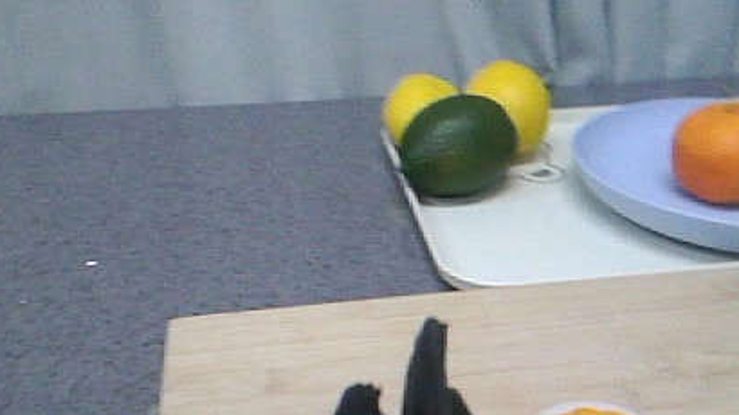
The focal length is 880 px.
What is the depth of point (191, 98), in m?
0.77
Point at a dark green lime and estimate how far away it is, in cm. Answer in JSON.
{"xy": [458, 145], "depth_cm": 56.8}
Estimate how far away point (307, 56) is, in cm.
77.4
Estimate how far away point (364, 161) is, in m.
0.67
